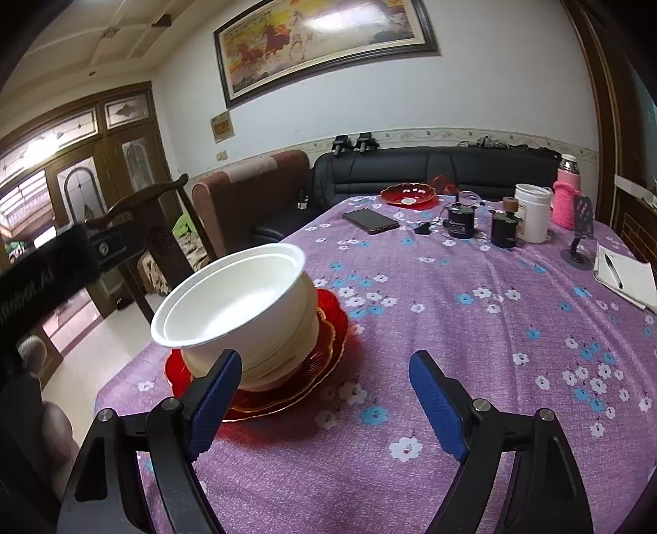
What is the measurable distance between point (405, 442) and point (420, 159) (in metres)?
1.55

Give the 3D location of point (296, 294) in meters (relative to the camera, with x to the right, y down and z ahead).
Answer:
(-0.020, 0.008, 0.186)

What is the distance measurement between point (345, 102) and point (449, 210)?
5.217 feet

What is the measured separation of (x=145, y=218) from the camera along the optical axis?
650mm

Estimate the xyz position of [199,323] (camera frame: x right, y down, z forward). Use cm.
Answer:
(-12.9, 4.2, 23.8)

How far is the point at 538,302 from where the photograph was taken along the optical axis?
9.92 inches

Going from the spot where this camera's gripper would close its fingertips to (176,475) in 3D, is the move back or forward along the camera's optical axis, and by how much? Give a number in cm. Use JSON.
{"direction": "back", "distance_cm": 8.7}

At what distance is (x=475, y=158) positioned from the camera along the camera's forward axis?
1.17 metres

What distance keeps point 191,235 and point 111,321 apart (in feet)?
4.41

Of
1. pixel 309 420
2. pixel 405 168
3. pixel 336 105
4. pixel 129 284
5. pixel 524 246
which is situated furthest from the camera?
pixel 336 105

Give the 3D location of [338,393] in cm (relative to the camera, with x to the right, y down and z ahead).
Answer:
(1.3, 10.2, 21.9)

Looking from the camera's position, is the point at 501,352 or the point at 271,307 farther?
the point at 501,352

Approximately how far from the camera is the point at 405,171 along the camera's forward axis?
4.525 feet

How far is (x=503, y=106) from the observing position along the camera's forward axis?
1009mm

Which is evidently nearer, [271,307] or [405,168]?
[271,307]

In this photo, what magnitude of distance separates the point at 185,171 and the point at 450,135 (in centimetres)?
296.5

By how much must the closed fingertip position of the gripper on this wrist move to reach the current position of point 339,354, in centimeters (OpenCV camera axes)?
(1.2, 2.4, 7.9)

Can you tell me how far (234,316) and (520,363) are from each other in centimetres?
31.1

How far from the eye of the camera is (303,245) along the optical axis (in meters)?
0.52

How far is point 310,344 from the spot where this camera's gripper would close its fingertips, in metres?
0.07

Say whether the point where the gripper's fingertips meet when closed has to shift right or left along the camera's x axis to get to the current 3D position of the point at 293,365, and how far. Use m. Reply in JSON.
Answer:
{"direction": "left", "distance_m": 0.025}

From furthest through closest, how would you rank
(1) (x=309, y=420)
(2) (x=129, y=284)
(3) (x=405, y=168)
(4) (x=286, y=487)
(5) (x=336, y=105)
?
1. (5) (x=336, y=105)
2. (3) (x=405, y=168)
3. (2) (x=129, y=284)
4. (1) (x=309, y=420)
5. (4) (x=286, y=487)

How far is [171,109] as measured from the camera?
2155 millimetres

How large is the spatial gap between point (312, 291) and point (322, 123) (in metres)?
1.92

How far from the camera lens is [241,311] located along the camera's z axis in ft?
0.85

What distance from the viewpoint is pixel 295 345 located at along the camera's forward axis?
0.18 meters

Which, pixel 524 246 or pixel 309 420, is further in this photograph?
pixel 524 246
